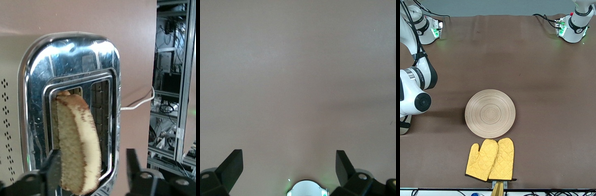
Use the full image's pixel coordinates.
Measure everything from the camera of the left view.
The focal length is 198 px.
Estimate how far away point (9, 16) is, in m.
0.320
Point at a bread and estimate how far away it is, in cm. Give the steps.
Pixel: (76, 141)
Edge pixels: (75, 94), (82, 194)
Span in the image = √((82 − 75)² + (194 − 94)²) = 100 px
Physical span ≈ 9.4 cm
Depth = focal length × physical span ÷ span in the image = 198 × 9.4 ÷ 100 = 18.6 cm
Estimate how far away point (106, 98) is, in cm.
27.1
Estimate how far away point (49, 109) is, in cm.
18.7
